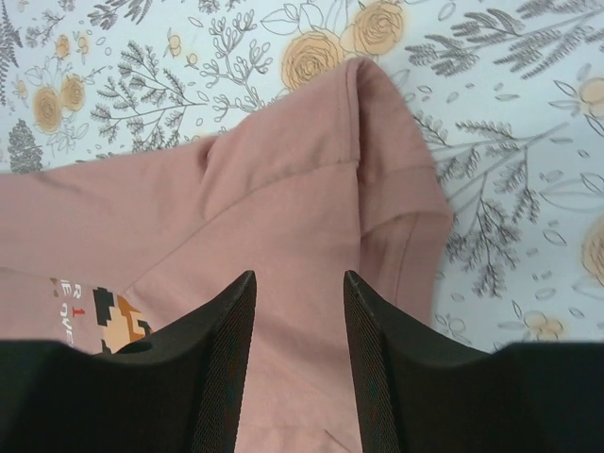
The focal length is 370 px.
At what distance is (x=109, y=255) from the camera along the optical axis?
319 millimetres

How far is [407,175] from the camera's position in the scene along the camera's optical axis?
0.188 meters

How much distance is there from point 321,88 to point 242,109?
0.073 metres

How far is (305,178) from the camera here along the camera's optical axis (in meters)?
0.203

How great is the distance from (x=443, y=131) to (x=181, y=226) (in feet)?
0.615

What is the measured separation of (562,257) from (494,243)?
0.096ft

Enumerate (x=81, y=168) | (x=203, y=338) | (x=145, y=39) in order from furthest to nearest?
1. (x=81, y=168)
2. (x=145, y=39)
3. (x=203, y=338)

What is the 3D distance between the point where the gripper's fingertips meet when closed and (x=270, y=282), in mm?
101

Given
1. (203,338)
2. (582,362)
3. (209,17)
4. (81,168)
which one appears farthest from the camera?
(81,168)

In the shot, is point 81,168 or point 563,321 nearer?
point 563,321

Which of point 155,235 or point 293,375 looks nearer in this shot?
point 293,375

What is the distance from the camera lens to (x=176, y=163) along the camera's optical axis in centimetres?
25.8

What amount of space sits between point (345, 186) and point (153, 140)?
0.163m

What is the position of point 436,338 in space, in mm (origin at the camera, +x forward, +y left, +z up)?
(81, -29, -24)

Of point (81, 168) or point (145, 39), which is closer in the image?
point (145, 39)

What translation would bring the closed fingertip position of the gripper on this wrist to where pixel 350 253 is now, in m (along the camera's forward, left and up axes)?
(0.057, -0.028, 0.007)

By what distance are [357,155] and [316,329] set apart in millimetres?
116

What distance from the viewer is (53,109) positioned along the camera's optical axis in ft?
1.065

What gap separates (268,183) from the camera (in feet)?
0.697

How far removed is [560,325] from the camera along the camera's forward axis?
0.578ft

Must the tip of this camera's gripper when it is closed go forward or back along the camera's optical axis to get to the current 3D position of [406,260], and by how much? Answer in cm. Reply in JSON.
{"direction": "forward", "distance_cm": 5.2}

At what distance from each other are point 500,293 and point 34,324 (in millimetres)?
449

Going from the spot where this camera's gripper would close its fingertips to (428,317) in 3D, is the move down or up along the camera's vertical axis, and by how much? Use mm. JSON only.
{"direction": "down", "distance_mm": 28}

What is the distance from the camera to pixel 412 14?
0.184 m

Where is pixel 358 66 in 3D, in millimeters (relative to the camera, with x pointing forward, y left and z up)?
(178, -27, 79)

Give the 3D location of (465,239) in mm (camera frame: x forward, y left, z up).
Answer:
(189, -84, -4)

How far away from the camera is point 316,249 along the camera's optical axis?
218 millimetres
